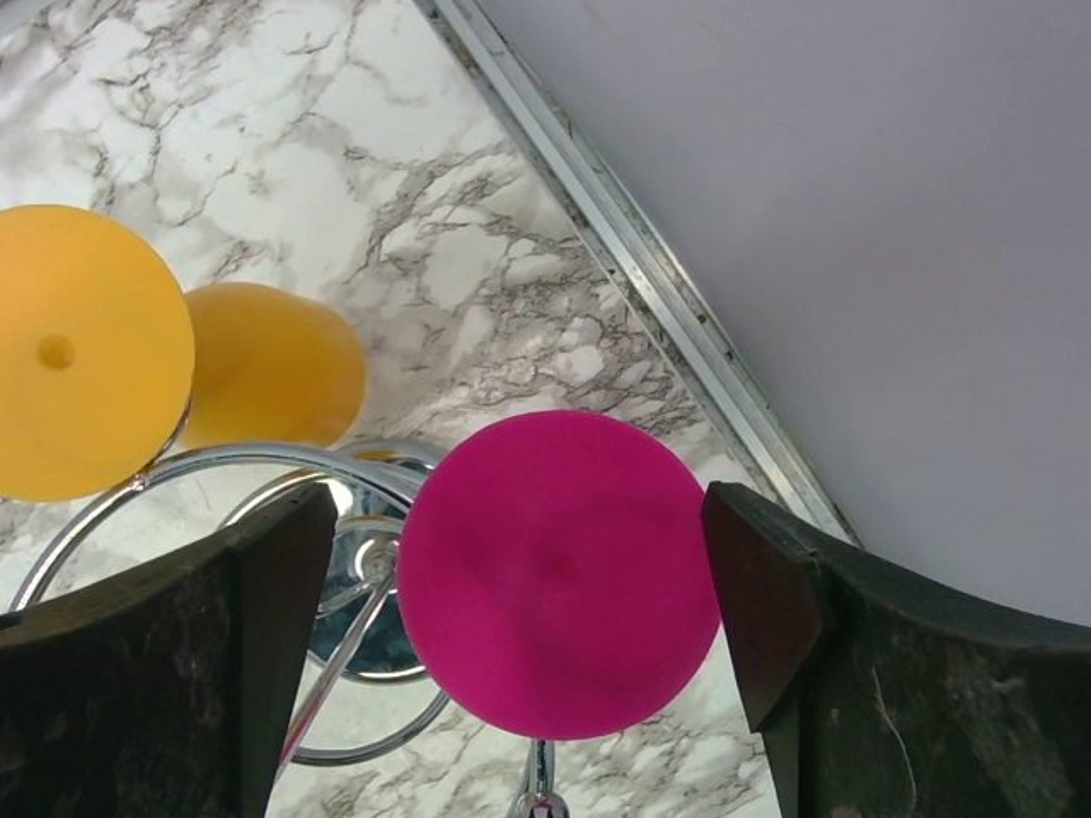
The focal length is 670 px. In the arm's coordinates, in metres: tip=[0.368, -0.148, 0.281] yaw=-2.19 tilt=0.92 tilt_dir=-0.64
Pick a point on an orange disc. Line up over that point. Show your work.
Orange disc: at (96, 333)
Spot straight below the gripper: (517, 492)
Offset right in the image ≈ -0.107 m
Offset up in the image ≈ 0.039 m
Image right, in the arm's axes = (cos(yaw), sin(yaw)) = (cos(-2.19), sin(-2.19)) = (-0.580, -0.814)
Image up, in the arm's axes = (-sin(yaw), cos(yaw)) = (0.814, -0.580)
Move = offset right × image right + offset up × image up = -0.107 × (-0.580, -0.814) + 0.039 × (0.814, -0.580) = (0.094, 0.064) m
Goal = tip + move = (0.368, -0.148) + (0.094, 0.064) = (0.462, -0.084) m
Length of the move = √(0.094² + 0.064²) = 0.114 m
Already lined up (within 0.02 m)? 0.114 ≥ 0.02, so no
